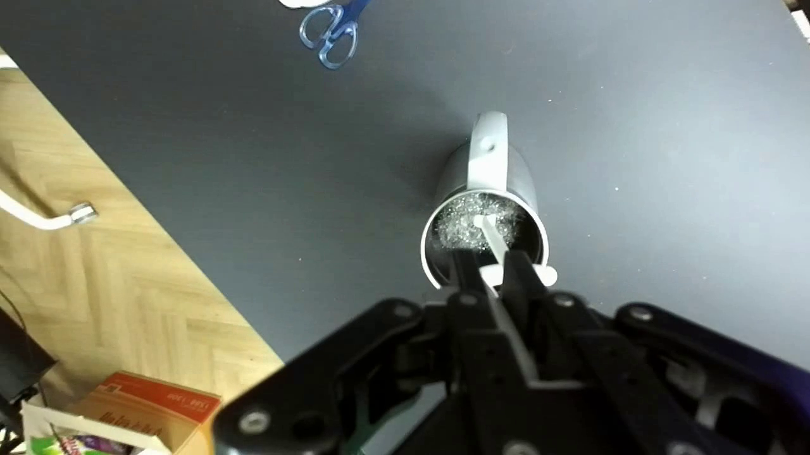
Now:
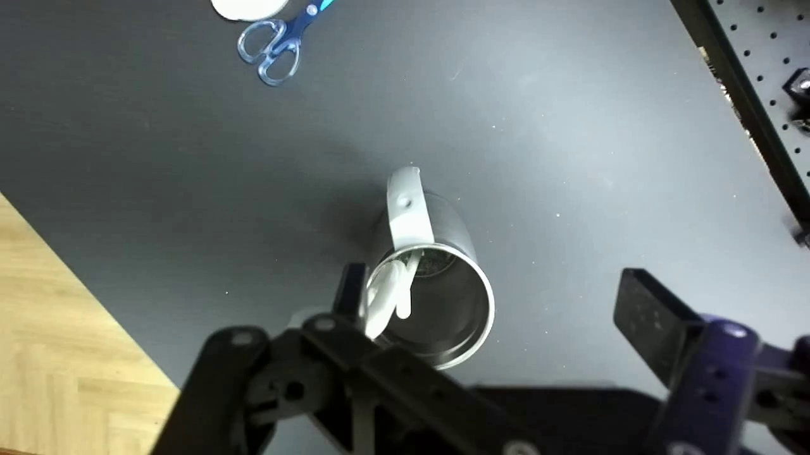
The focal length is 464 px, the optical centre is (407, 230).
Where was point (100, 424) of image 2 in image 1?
[206, 358]
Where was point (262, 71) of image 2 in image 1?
[322, 56]
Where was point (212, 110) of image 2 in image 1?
[281, 95]
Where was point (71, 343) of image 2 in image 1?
[179, 289]
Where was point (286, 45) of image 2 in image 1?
[343, 29]
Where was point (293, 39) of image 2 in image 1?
[350, 23]
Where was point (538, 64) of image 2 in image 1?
[599, 31]
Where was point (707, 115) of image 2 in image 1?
[794, 76]
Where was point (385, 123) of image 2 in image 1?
[441, 100]
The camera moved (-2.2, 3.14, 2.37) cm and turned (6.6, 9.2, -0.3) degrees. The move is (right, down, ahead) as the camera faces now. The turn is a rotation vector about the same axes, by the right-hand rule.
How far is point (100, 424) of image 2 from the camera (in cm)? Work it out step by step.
Match in image 1: (206, 358)
Lens distortion: small
Corrected for the turn = (206, 358) rotated by (-6.6, -9.2, 0.3) degrees = (98, 431)
Disparity in y = 431 − 424 = 7 px, too small to triangulate
Depth by eye ≈ 142.9 cm
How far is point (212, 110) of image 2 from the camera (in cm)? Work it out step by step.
Match in image 1: (281, 95)
Lens distortion: small
Corrected for the turn = (281, 95) rotated by (-6.6, -9.2, 0.3) degrees = (202, 144)
Disparity in y = 144 − 110 = 34 px
Pixels from centre = 144 − 230 = -86 px
Depth = (focal length × move down − pixels from centre × move ahead) ÷ disparity = (464 × 3.14 − (-86) × 2.37) ÷ 34 = (1456.96 − (-203.82)) ÷ 34 = 1660.78 ÷ 34 = 48.8 cm
